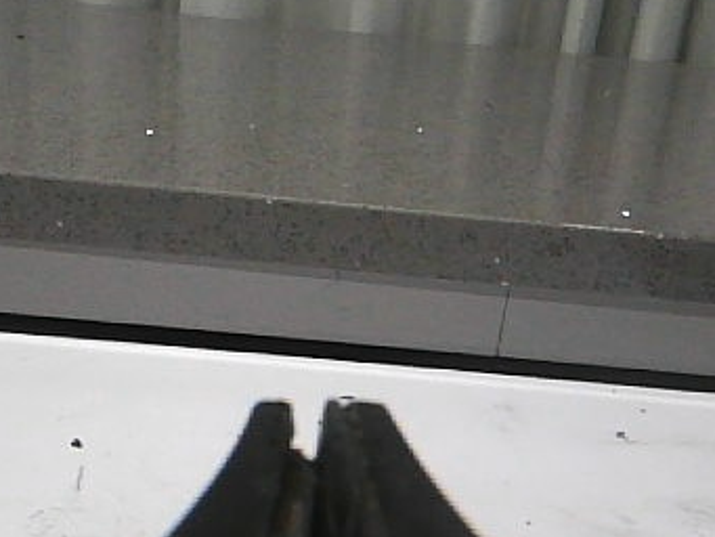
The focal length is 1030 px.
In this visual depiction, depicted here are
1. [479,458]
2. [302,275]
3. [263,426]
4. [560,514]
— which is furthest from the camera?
[302,275]

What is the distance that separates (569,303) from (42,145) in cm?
32.3

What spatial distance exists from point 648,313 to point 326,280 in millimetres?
187

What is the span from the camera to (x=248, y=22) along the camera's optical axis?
110.2 centimetres

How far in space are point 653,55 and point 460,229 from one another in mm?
671

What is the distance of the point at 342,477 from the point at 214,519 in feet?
0.06

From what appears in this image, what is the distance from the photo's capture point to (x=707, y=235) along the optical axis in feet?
1.91

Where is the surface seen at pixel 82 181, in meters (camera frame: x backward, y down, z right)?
(-0.561, -0.048, -0.151)

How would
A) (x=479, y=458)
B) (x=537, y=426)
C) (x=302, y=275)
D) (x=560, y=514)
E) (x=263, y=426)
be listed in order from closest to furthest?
(x=263, y=426) → (x=560, y=514) → (x=479, y=458) → (x=537, y=426) → (x=302, y=275)

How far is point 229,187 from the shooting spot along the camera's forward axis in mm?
574

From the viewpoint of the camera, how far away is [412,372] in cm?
59.3

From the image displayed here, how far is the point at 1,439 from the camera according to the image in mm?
481

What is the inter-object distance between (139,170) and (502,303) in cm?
22.2

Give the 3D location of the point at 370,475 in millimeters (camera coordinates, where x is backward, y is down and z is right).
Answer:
(-101, 20, 1)

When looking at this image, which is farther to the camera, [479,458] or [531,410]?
[531,410]

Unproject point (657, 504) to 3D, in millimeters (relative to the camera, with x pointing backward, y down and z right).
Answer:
(-494, 111, 141)

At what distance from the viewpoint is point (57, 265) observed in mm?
582

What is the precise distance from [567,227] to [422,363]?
11.7 centimetres

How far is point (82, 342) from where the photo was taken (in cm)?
58.3

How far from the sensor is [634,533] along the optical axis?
470 mm

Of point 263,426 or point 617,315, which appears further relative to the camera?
point 617,315

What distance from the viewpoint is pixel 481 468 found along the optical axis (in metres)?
0.51
